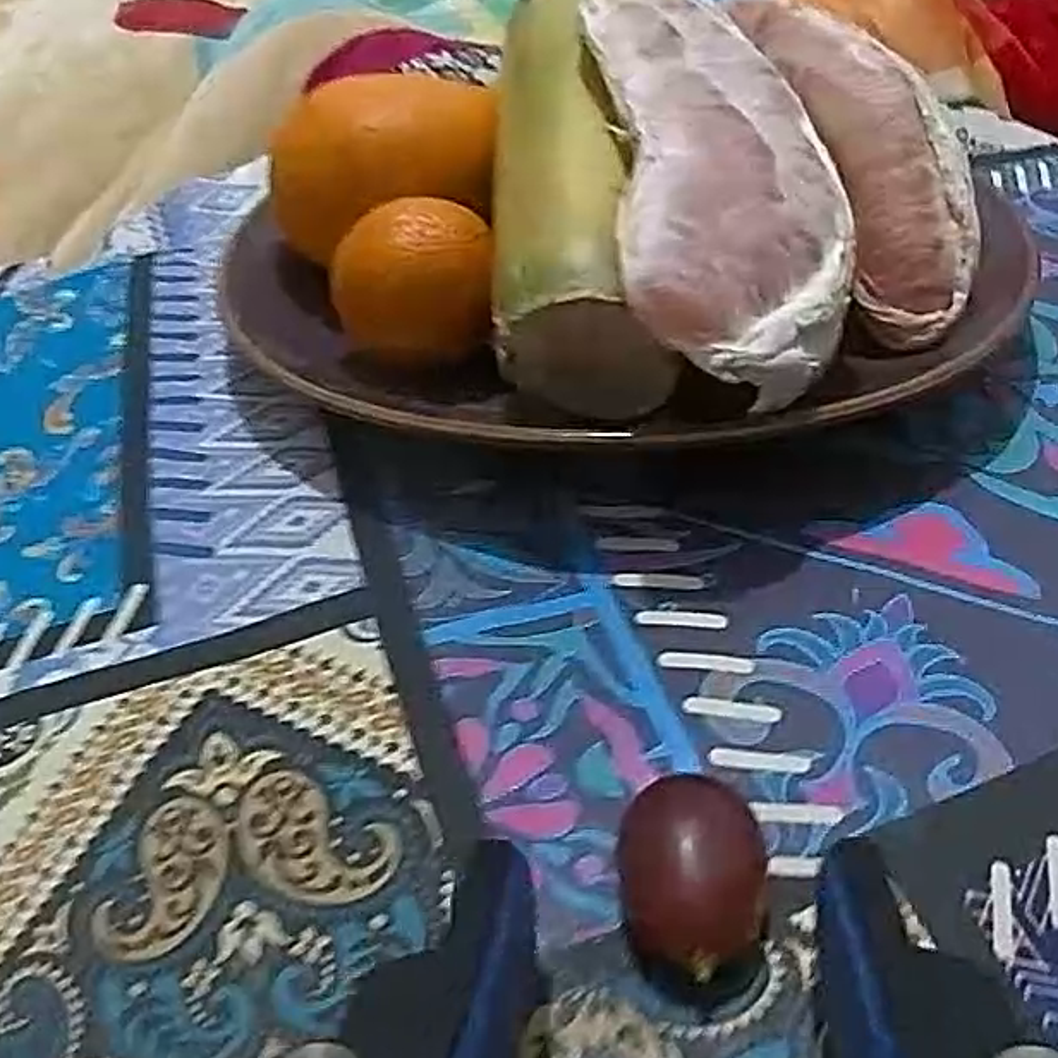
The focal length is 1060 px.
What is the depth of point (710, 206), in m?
0.165
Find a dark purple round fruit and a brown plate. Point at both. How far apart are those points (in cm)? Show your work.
Dark purple round fruit: pixel (691, 857), depth ≈ 12.9 cm
Brown plate: pixel (270, 299), depth ≈ 22.1 cm
Gap in the image plane ≈ 13.8 cm
Depth gap = 22.1 - 12.9 = 9.2 cm
Total distance = √(gap in the image plane² + depth gap²) = √(13.8² + 9.2²) = 16.6 cm
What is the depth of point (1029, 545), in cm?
19.1
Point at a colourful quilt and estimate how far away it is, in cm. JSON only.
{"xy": [12, 725], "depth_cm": 15.6}
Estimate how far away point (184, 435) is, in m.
0.209
